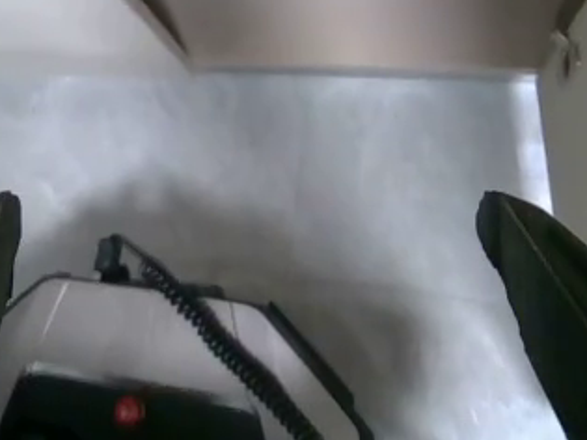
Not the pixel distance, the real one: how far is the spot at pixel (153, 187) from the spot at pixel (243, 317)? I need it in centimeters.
34.0
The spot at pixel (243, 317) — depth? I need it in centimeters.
57.8
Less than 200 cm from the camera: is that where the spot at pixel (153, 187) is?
yep
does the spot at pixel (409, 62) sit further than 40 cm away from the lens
yep
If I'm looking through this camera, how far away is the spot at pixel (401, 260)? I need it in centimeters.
78.1
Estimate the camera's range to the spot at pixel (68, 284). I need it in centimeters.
60.8
